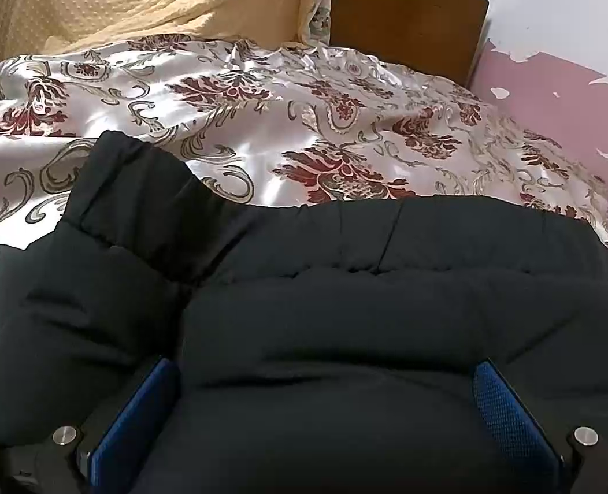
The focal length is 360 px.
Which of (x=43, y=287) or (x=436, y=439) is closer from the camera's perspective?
(x=436, y=439)

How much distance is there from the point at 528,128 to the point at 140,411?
1.460 metres

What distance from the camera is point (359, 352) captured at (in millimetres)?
116

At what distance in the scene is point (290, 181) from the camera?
325 millimetres

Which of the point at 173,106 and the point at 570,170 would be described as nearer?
the point at 173,106

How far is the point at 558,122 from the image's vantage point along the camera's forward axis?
0.974 meters

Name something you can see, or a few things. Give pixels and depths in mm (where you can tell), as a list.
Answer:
- black padded jacket (330,297)
- floral satin bedspread (273,112): 392 mm

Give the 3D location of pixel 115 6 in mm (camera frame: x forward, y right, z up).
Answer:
(642, -477, 598)

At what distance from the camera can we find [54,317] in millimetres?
105

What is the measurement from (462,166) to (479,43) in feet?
4.450

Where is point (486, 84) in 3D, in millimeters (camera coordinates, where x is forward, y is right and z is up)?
(1369, 832, 764)

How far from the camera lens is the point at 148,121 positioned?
1.099 ft

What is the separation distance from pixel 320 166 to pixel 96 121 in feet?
0.769

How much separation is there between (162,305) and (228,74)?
1.560 ft

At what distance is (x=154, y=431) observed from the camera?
8.9 centimetres

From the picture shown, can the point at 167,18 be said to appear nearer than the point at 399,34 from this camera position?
Yes

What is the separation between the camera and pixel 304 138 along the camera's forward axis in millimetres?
405

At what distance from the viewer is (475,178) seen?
0.491 m
